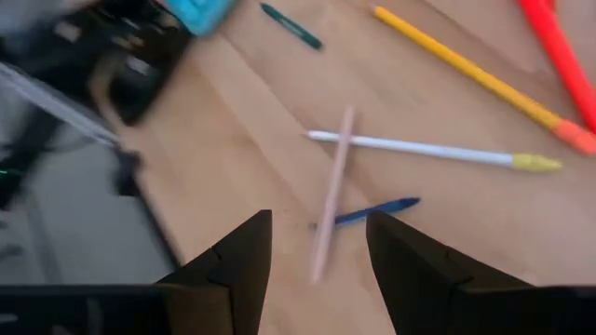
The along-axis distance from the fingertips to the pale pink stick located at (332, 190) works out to 0.132 m.
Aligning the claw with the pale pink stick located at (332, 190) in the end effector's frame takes 0.020 m right and 0.049 m down.
